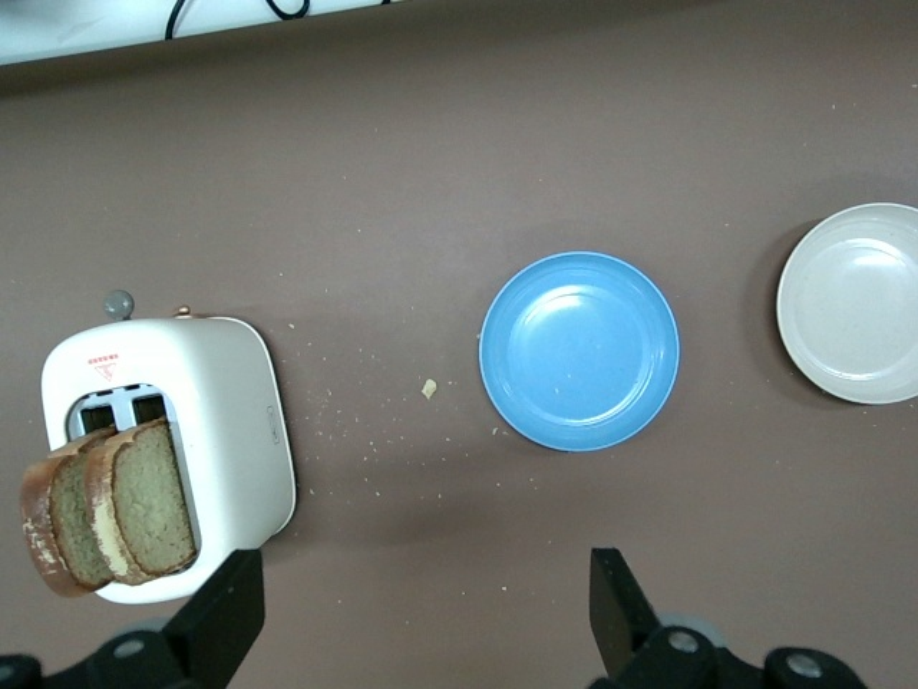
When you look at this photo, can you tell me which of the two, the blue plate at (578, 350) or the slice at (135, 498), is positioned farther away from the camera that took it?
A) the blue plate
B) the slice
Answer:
A)
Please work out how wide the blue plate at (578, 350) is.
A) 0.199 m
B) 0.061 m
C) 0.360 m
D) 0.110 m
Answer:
A)
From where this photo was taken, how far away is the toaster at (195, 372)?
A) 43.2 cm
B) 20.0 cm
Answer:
A)
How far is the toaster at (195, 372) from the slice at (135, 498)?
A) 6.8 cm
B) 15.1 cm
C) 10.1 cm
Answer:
C)
